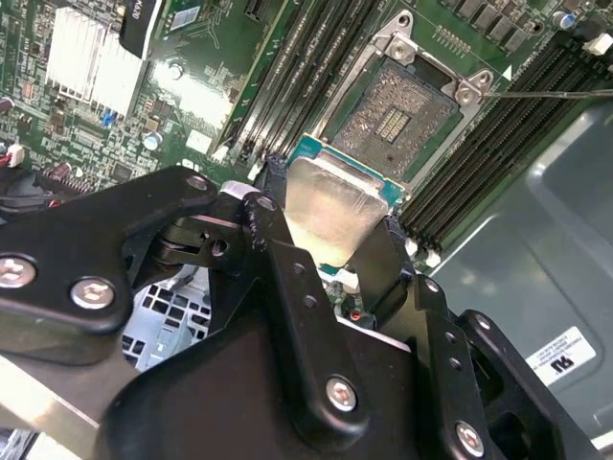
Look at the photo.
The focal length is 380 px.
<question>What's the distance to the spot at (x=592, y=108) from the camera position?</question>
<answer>21.5 centimeters</answer>
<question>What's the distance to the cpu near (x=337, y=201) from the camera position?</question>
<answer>14.4 centimeters</answer>
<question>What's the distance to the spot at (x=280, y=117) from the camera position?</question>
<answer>22.0 centimeters</answer>
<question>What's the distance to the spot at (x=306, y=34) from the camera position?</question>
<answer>19.5 centimeters</answer>
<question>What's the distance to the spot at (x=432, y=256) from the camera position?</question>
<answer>26.0 centimeters</answer>
